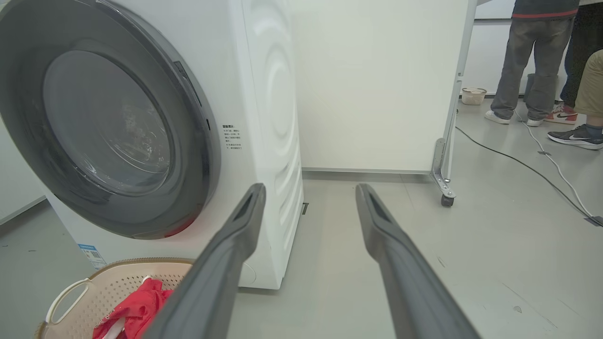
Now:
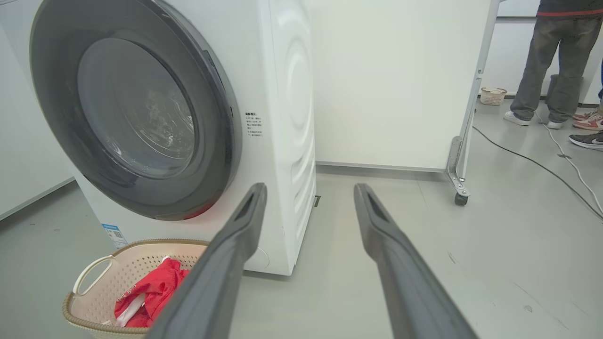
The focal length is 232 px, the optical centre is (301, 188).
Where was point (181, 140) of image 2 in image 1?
[161, 152]
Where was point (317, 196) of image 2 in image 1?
[305, 203]
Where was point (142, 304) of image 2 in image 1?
[122, 329]
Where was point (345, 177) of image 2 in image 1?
[332, 183]
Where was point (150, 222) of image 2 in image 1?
[129, 241]
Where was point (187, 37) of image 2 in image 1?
[156, 48]
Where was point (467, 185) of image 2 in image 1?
[452, 187]
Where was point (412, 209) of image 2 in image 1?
[400, 212]
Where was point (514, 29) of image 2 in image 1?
[491, 31]
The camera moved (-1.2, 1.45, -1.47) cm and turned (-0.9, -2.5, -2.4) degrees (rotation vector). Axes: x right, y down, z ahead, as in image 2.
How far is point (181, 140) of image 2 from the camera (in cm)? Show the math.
Match in image 1: (161, 152)
Lens distortion: small
Corrected for the turn = (161, 152) rotated by (0.9, 2.5, 2.4) degrees = (176, 144)
Shift in x = 176 − 181 = -5 px, too small to triangulate
Depth by eye ≈ 49.0 cm
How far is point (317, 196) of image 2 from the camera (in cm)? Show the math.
Match in image 1: (305, 203)
Lens distortion: small
Corrected for the turn = (305, 203) rotated by (0.9, 2.5, 2.4) degrees = (315, 200)
Shift in y = 200 − 196 = 4 px, too small to triangulate
Depth by eye ≈ 96.6 cm
